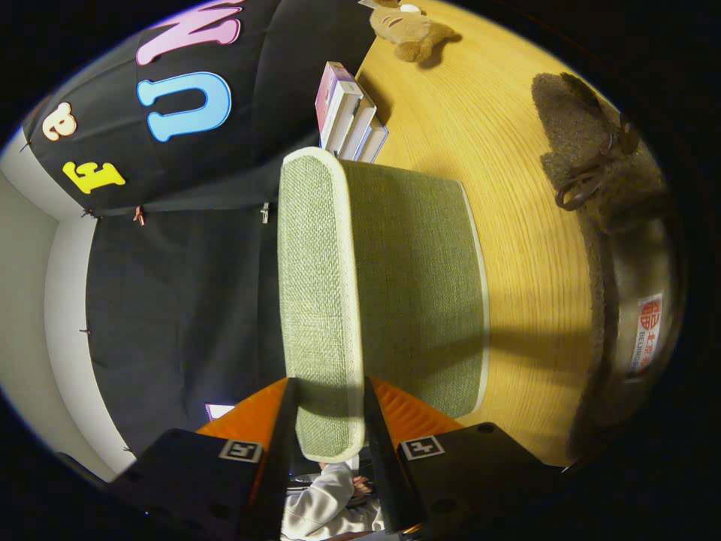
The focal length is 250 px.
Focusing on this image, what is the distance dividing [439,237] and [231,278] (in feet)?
3.316

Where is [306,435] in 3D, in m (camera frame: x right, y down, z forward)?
(-0.030, 0.115, 0.116)

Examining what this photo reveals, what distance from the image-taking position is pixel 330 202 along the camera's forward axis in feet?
0.409

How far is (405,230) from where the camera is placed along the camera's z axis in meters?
0.179

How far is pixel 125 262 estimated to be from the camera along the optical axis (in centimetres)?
82.2

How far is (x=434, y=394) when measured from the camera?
0.527 ft

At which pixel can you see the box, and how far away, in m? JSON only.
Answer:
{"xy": [414, 285], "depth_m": 0.171}

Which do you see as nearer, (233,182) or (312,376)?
(312,376)

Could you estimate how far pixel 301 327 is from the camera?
129 mm

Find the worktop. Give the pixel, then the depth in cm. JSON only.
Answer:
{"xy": [520, 226], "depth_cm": 17.1}

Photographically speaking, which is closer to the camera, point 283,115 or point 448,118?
point 448,118

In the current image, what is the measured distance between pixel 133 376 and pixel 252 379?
0.659 m

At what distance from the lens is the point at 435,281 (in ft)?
0.585

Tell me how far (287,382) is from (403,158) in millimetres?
367

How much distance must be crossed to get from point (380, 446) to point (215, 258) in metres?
1.134

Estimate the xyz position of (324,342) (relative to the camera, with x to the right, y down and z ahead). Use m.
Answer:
(-0.018, 0.042, 0.121)

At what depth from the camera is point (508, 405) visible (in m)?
0.160

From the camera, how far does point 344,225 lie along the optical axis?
0.397 feet
